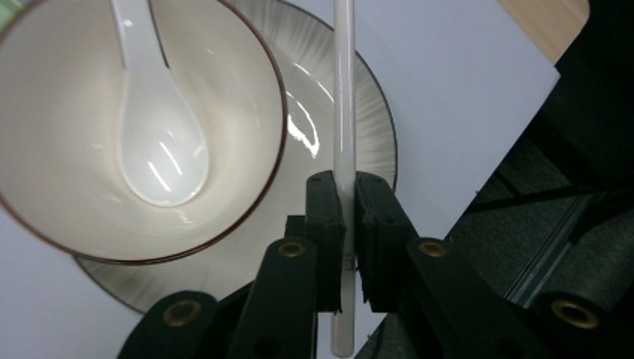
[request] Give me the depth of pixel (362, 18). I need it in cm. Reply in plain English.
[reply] The estimated depth of pixel (362, 18) from the camera is 22.5 centimetres.
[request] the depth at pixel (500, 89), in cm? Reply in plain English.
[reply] Measured from the camera, pixel (500, 89) is 23.9 centimetres away.
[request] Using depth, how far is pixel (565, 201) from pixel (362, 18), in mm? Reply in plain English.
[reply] The distance of pixel (565, 201) from pixel (362, 18) is about 1092 millimetres.
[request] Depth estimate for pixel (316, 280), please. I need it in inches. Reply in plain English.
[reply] Pixel (316, 280) lies at roughly 2.5 inches from the camera.
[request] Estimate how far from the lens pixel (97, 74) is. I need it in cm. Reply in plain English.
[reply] From the lens, pixel (97, 74) is about 14.6 centimetres away.
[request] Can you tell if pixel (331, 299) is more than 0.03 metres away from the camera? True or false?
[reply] true
